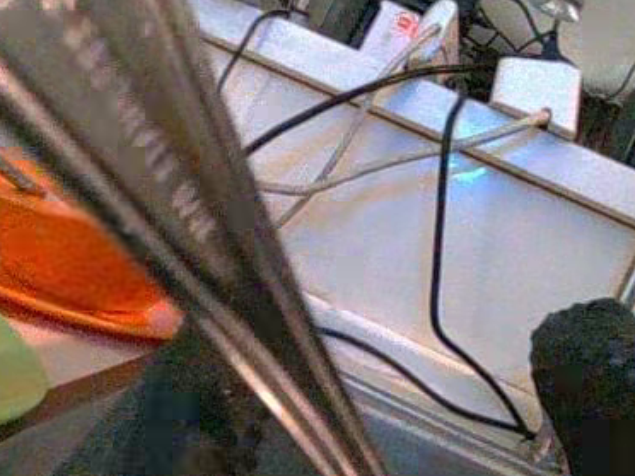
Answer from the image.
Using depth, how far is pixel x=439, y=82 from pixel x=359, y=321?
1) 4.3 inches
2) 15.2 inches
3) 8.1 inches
3
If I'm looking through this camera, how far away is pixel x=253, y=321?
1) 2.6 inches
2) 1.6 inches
1
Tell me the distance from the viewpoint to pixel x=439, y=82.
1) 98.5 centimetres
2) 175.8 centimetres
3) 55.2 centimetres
3
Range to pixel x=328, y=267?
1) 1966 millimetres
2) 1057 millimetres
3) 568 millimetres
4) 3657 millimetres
3
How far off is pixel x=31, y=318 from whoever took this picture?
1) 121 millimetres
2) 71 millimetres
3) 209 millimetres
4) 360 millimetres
4
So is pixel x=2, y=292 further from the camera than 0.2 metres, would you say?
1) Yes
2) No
1
